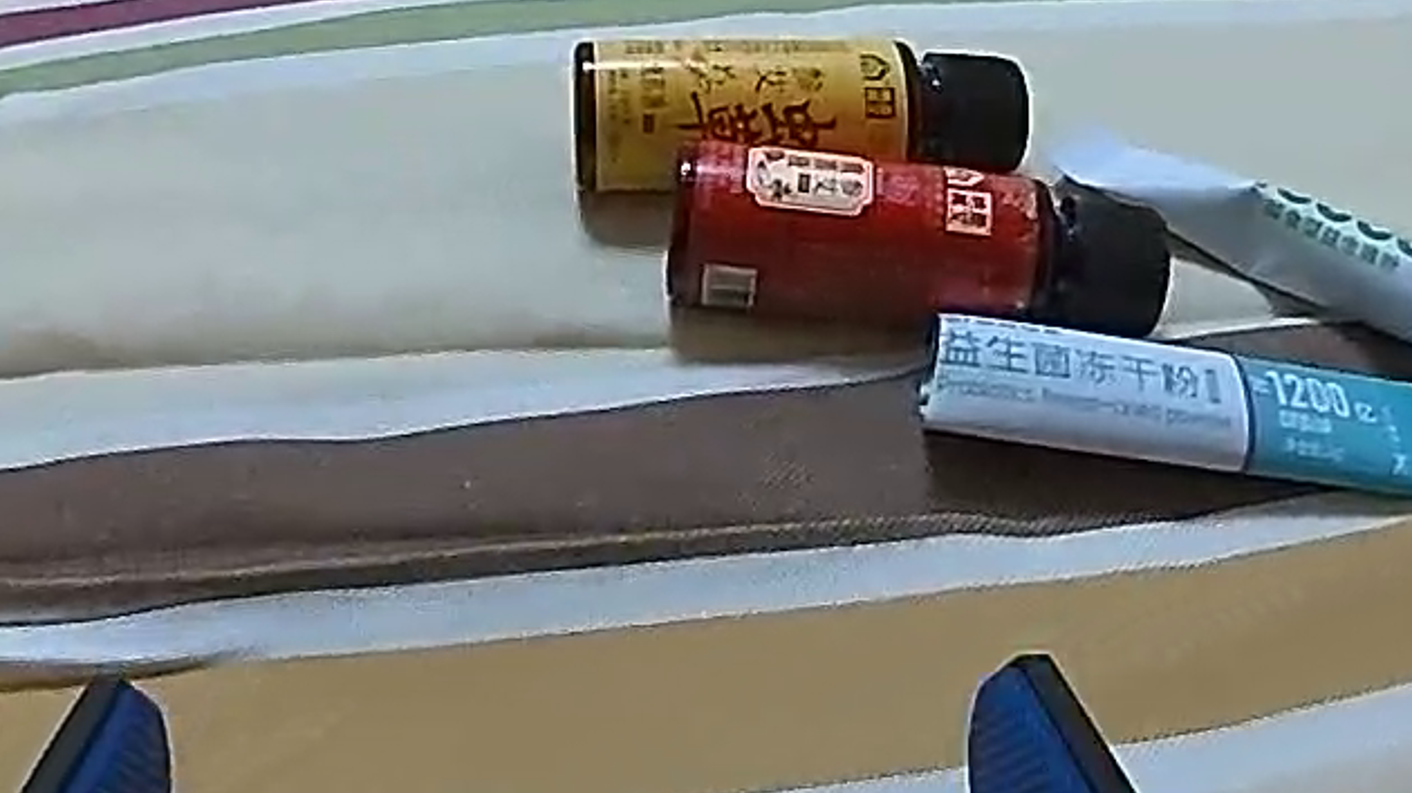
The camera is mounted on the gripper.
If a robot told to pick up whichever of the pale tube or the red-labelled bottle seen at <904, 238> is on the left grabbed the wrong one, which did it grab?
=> The pale tube.
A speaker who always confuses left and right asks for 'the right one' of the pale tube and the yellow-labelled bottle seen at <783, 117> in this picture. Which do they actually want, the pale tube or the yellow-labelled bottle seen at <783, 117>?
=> The yellow-labelled bottle.
